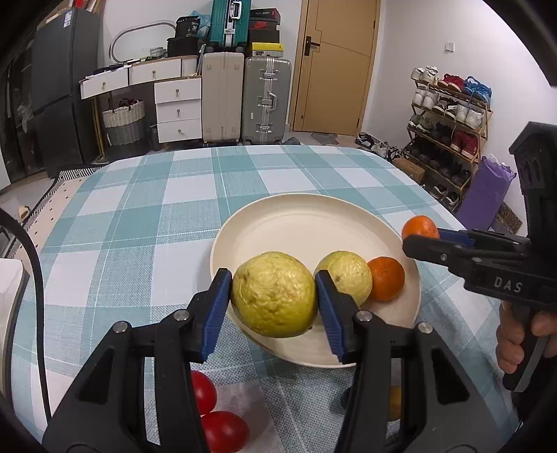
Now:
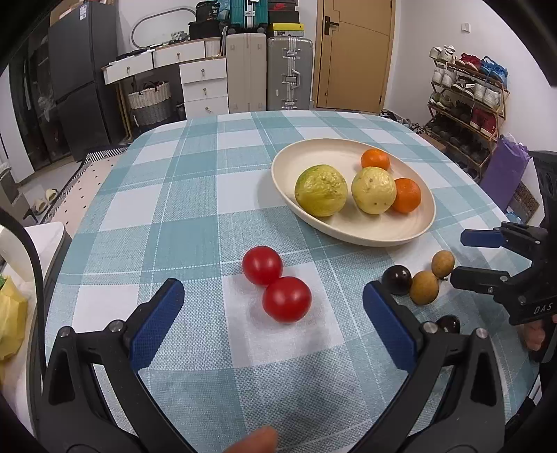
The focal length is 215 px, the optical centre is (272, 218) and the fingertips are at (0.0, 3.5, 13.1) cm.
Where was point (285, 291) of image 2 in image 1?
[217, 430]
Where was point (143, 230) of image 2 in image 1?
[78, 314]
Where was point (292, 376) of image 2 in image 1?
out of view
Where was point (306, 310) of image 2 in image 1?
[241, 447]
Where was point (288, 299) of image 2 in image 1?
[220, 436]
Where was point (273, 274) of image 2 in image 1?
[204, 404]
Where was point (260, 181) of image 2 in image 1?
[203, 256]
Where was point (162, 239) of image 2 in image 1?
[96, 331]
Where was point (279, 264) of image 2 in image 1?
[212, 394]
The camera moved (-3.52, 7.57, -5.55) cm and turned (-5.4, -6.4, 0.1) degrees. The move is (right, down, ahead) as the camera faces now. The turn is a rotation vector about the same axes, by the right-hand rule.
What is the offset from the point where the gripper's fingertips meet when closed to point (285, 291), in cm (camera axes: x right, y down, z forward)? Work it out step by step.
In image 1: (217, 430)
Lens distortion: too large to triangulate
Depth by eye: about 15.2 cm
Right of the camera: about 0.9 cm
Down from the camera: about 5.4 cm
Offset = (right, down, depth) - fingertips = (0.9, 5.4, 15.2) - (0.0, 3.5, 13.1) = (0.9, 1.9, 2.1) cm
Between the fingers? no
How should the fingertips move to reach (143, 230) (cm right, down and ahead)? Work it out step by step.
In image 1: (78, 314)
Lens distortion: too large to triangulate
Depth by eye: about 23.1 cm
Right of the camera: about -16.1 cm
Down from the camera: about 1.5 cm
Offset = (right, down, depth) - fingertips = (-16.1, 1.5, 23.1) - (0.0, 3.5, 13.1) = (-16.1, -2.0, 10.0) cm
Between the fingers? no
